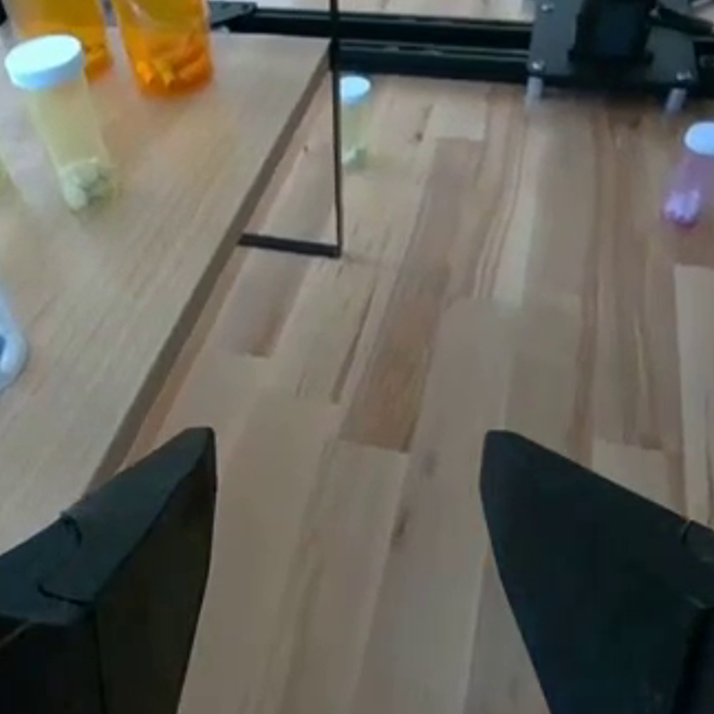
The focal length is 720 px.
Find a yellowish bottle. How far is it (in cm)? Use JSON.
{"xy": [45, 60], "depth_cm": 24.5}
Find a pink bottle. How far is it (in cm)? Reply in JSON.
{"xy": [712, 137], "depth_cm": 42.6}
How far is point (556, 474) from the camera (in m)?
0.088
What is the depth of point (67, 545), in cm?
6.8
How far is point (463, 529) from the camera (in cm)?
33.8
